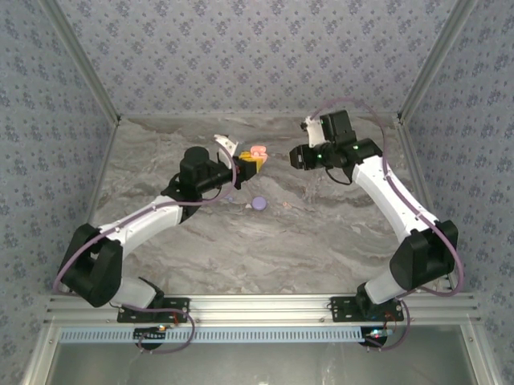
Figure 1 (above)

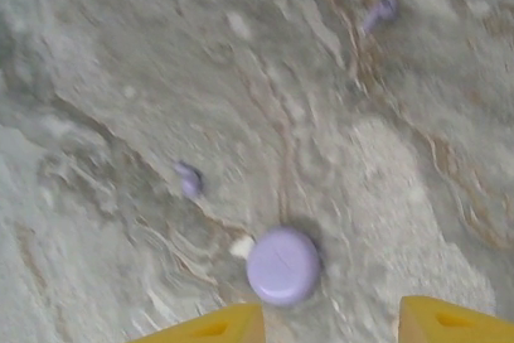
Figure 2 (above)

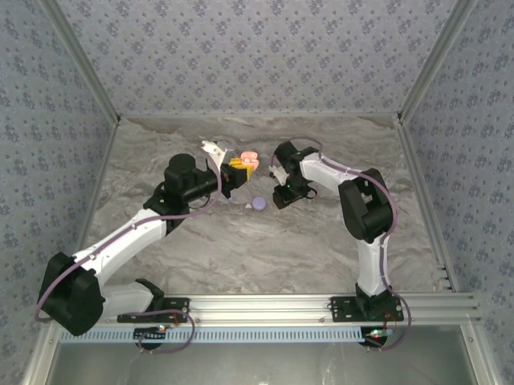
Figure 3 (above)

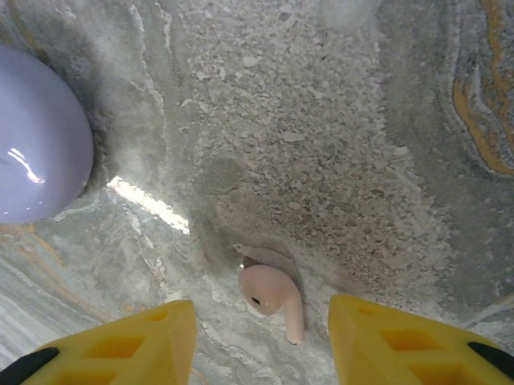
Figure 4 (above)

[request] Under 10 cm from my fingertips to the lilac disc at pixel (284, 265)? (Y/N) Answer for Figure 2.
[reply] N
